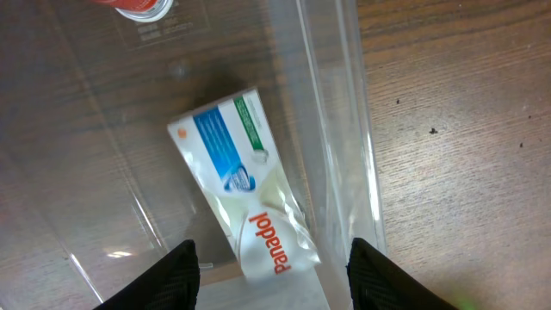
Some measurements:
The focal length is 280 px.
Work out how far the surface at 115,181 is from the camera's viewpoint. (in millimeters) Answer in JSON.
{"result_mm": 184}
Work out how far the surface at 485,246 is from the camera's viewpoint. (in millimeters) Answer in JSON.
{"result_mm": 248}
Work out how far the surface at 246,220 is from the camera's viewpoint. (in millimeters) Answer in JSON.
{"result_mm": 167}
